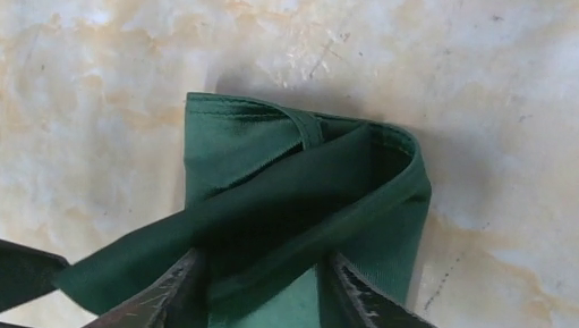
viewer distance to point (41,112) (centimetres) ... 24.6
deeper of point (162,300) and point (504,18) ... point (504,18)
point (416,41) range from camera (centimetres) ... 15.1
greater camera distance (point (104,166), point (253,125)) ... point (104,166)
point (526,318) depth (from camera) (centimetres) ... 14.7
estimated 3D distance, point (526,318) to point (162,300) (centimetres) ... 11.1
